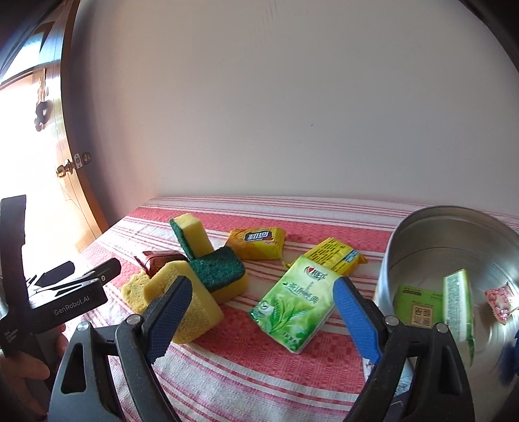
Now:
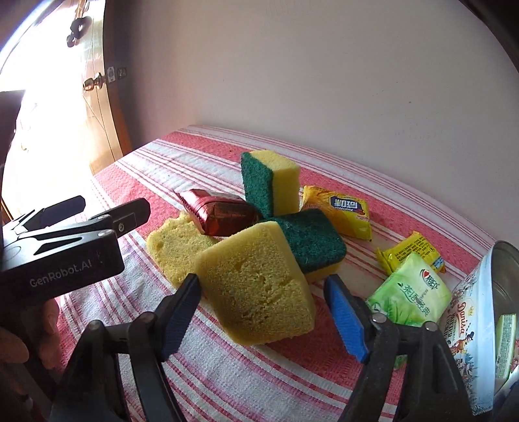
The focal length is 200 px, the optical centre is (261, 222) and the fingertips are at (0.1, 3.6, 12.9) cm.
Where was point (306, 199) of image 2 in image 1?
[226, 241]
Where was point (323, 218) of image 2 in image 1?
[228, 251]
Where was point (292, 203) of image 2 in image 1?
[205, 246]
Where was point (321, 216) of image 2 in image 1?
[227, 251]
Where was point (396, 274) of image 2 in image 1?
[283, 276]
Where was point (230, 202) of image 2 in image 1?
[167, 255]
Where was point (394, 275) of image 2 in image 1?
[282, 278]
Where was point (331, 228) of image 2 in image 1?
[233, 257]
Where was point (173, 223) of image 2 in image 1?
[136, 277]
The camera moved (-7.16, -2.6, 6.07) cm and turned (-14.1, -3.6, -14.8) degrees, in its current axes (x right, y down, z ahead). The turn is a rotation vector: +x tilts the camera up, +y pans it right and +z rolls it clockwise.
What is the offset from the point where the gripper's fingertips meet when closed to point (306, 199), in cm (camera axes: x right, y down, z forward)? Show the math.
In image 1: (226, 241)
Lens distortion: small
With the camera's turn undone = (226, 241) rotated by (14.1, 3.6, 14.8) degrees = (241, 184)
Parallax in x = 241 - 306 = -65 px
Pixels from centre = 241 - 261 = -20 px
Depth = (focal length * move right - pixels from centre * move ahead) / parallax = (200 * (-7.16) - (-20) * 6.07) / (-65) = (-1432 - (-121.4)) / (-65) = -1310.6 / (-65) = 20.2 cm
Right of the camera = (x - centre x) * depth / focal length = (306 - 261) * 20.2 / 200 = 4.5 cm
Down from the camera = (y - centre y) * depth / focal length = (199 - 222) * 20.2 / 200 = -2.3 cm
From the fingertips = (right, down, depth) - fingertips = (4.5, -2.3, 20.2) - (0.1, 3.6, 12.9) = (4.4, -5.9, 7.3) cm
Is that point where the fingertips would close? no
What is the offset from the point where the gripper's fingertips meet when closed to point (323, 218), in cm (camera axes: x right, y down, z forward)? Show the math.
In image 1: (228, 251)
Lens distortion: small
With the camera's turn undone = (228, 251) rotated by (14.1, 3.6, 14.8) degrees = (241, 194)
Parallax in x = 241 - 323 = -82 px
Pixels from centre = 241 - 261 = -20 px
Depth = (focal length * move right - pixels from centre * move ahead) / parallax = (200 * (-7.16) - (-20) * 6.07) / (-82) = (-1432 - (-121.4)) / (-82) = -1310.6 / (-82) = 16.0 cm
Right of the camera ~ 5.2 cm
Down from the camera ~ -0.4 cm
From the fingertips = (right, down, depth) - fingertips = (5.2, -0.4, 16.0) - (0.1, 3.6, 12.9) = (5.1, -4.0, 3.1) cm
Is that point where the fingertips would close? no
